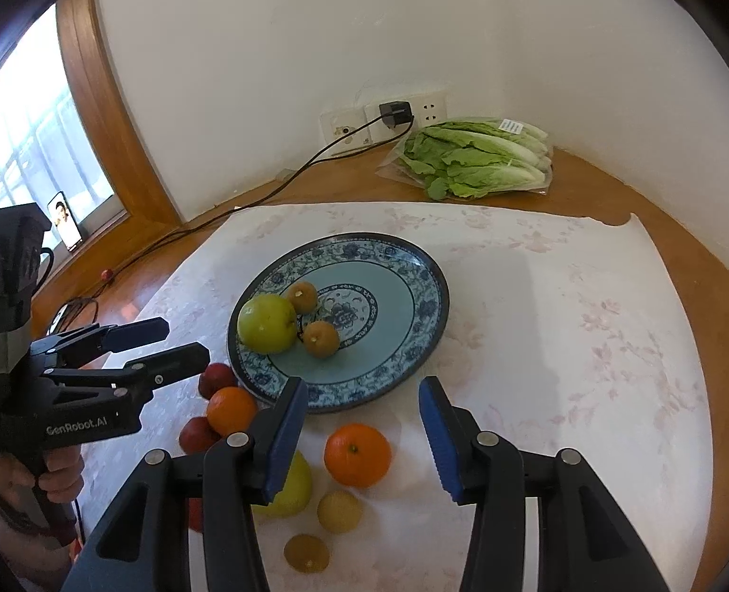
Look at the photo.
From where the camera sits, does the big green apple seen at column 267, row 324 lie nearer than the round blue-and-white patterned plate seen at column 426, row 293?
yes
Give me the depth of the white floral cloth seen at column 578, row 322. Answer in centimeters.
17.6 cm
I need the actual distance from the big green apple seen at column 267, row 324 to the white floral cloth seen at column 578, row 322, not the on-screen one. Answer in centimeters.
22.5 cm
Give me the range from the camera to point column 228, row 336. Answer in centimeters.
21.6 cm
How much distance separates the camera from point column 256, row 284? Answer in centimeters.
25.7 cm
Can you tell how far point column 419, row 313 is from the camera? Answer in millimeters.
209 mm
